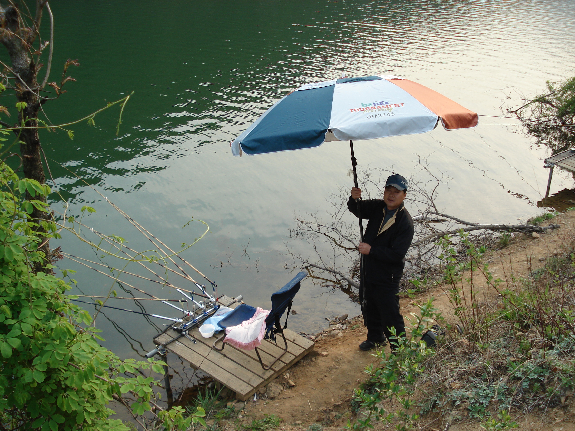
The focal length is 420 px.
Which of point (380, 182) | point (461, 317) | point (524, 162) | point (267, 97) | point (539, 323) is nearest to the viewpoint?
point (539, 323)

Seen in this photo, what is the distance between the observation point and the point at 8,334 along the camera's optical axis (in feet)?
7.77

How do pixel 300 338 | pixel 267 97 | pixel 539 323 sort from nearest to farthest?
pixel 539 323 < pixel 300 338 < pixel 267 97

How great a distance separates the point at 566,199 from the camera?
11133 mm

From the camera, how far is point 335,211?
988 centimetres

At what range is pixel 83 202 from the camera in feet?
31.1

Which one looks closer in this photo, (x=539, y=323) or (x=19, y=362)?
(x=19, y=362)

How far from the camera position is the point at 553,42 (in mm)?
26844

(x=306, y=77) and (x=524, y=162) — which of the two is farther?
(x=306, y=77)

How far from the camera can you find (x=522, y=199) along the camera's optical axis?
1083 cm

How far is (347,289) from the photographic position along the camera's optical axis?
25.6 ft

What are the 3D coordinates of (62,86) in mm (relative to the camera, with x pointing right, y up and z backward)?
(-1860, 1069, -3461)

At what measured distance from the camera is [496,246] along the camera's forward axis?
308 inches

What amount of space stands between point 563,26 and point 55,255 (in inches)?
1582

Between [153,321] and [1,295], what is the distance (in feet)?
15.0

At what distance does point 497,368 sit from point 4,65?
441cm

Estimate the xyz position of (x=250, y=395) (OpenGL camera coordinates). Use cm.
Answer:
(-39, -189, -439)

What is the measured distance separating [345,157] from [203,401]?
9.06m

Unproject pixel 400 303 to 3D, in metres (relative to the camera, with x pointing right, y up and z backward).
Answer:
(1.77, -1.38, -6.56)

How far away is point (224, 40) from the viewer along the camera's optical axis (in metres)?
24.7

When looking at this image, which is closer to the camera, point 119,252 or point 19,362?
point 19,362

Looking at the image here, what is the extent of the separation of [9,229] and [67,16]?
93.2 ft

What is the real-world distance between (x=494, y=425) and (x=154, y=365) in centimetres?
216
